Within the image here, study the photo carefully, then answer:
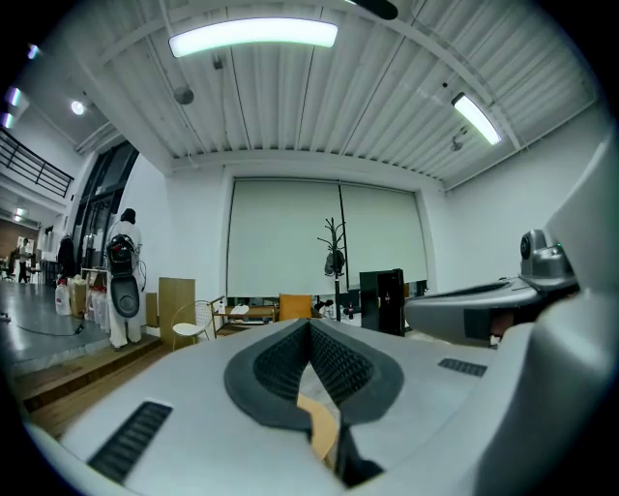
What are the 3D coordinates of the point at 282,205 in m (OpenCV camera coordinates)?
(-0.382, -0.651, 2.172)

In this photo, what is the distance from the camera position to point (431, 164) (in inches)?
82.77

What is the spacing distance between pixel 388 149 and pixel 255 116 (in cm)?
204.4

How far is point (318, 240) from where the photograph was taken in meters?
2.156

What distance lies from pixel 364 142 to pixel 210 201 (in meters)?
2.445

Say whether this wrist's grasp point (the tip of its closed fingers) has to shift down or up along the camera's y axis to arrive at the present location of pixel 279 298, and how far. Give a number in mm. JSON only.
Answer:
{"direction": "down", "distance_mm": 594}

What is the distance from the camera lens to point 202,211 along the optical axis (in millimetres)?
1771

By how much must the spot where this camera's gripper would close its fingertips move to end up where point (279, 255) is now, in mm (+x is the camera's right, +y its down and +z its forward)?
(-415, 45, 1927)

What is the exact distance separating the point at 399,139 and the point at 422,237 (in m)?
1.867

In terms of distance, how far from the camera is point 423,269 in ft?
7.759

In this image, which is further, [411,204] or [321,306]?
[411,204]

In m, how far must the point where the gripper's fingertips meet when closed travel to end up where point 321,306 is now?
2.160

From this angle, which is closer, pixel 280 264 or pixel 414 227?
pixel 280 264

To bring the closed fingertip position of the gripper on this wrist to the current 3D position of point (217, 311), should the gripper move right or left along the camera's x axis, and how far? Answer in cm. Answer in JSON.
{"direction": "left", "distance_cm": 99.6}

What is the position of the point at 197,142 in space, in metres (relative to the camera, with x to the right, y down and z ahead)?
(-1.650, -1.583, 1.597)

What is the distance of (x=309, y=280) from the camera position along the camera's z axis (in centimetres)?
203.8

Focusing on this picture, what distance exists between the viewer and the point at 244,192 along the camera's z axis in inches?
83.66

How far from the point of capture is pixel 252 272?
6.387ft

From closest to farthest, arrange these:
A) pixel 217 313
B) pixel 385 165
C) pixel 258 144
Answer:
1. pixel 217 313
2. pixel 258 144
3. pixel 385 165

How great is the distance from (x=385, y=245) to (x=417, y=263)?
0.803 m

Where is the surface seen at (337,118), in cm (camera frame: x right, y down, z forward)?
(37.5, -166.9, 149.9)

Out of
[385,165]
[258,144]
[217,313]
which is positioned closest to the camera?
[217,313]

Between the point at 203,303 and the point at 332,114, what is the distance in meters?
2.933

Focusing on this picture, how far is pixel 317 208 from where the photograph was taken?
7.373 ft

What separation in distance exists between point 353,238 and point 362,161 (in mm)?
1355

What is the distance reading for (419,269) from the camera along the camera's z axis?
2348mm

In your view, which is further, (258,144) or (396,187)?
(396,187)
